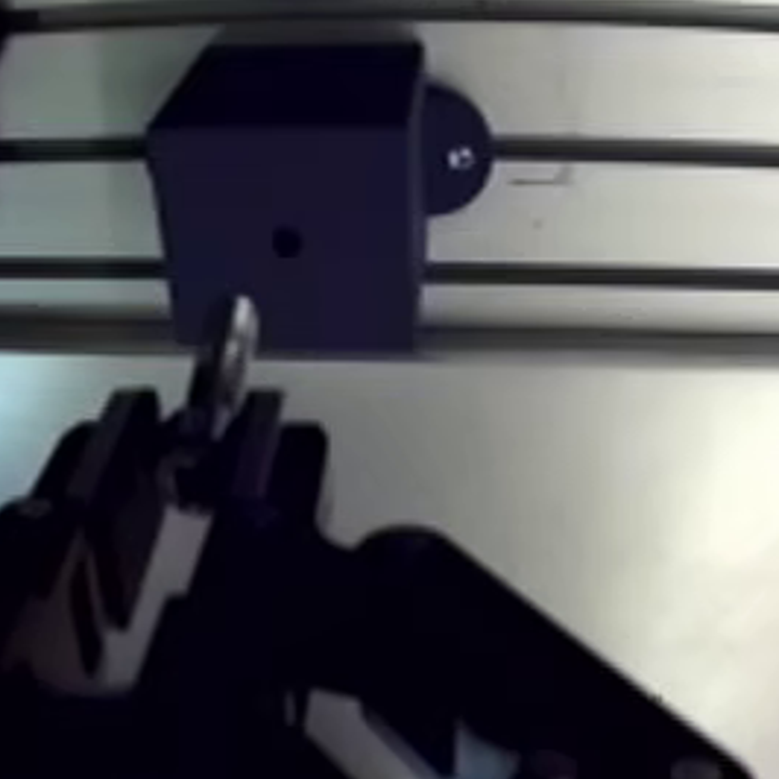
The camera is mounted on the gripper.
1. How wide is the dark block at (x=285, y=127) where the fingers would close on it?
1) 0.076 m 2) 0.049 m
1
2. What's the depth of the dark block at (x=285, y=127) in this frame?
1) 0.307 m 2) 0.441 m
1
